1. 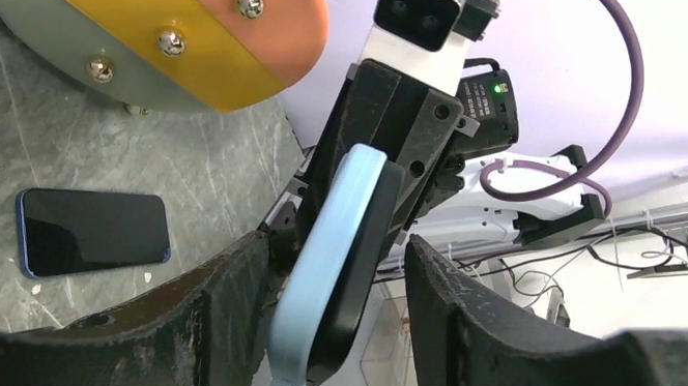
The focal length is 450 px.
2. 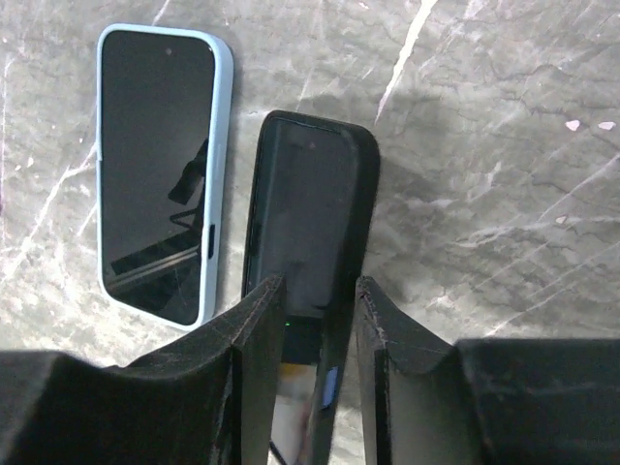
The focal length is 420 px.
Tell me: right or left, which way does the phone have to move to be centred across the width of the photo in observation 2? right
